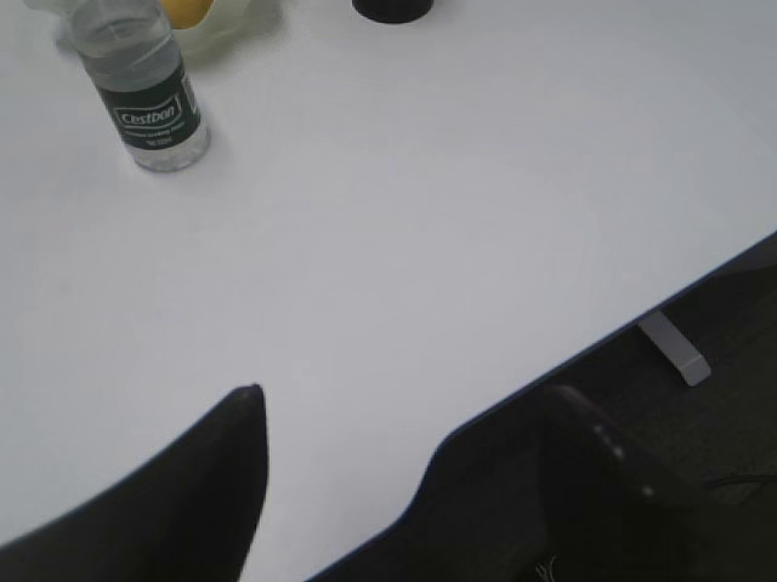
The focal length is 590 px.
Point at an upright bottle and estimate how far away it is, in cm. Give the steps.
Location: (143, 91)
Edge pixels: (98, 95), (177, 47)
Size in the image = sqrt((177 - 98)^2 + (95 - 47)^2) = 92 px
Physical size: about 5.7 cm
Depth = focal length * physical size / size in the image = 590 * 5.7 / 92 = 36.6 cm
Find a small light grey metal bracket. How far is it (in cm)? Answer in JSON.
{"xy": [674, 346], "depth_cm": 117.5}
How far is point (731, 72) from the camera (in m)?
0.49
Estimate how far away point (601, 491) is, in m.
0.09
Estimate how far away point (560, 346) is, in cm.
34.6
